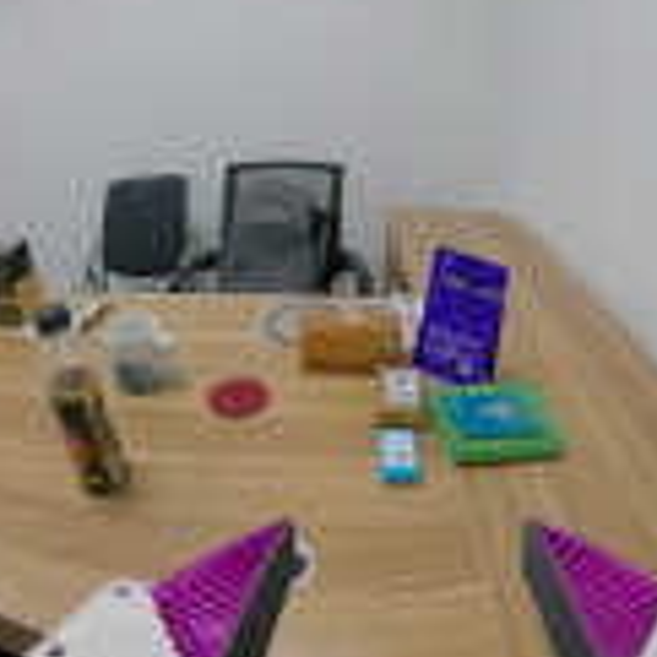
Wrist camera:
Query: What's the range from the camera to the small wooden box at (344, 344)?
A: 307.6 cm
B: 188.3 cm
C: 115.3 cm
D: 70.5 cm
Result: D
Query: How far from the camera would you say the small red coaster at (236, 388) is?
A: 69.7 cm
B: 106.3 cm
Result: A
Query: From the viewpoint of this shot, is the purple upright box at (464, 301) under 200 cm away?
A: No
B: Yes
Result: B
Query: Are the camera and the teal book at (496, 426) separated by more than 88 cm?
A: No
B: Yes
Result: A
Query: How far from the camera would you say the tall bottle at (89, 420) is?
A: 81.1 cm
B: 46.3 cm
Result: B
Query: Find the distance between the small red coaster at (236, 388) and the small wooden box at (344, 344).
A: 30.9 cm
B: 17.5 cm
Result: B
